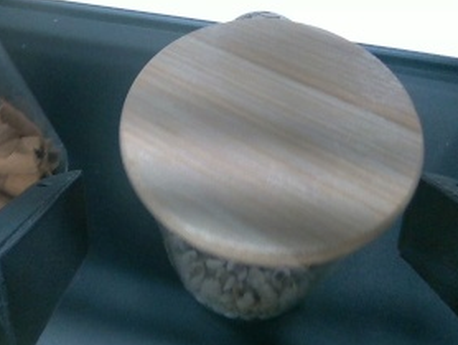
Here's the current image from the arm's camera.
Q: What's the grasp width for the round wooden lid near 271,137 in cm? A rough figure will do. Reply in plain English.
A: The estimated width of the round wooden lid near 271,137 is 6 centimeters.
Q: Work out how far the round wooden lid near 271,137 is from the camera's viewpoint. [cm] A rough figure will do. Reply in plain English.
A: The depth of the round wooden lid near 271,137 is 8 centimeters.
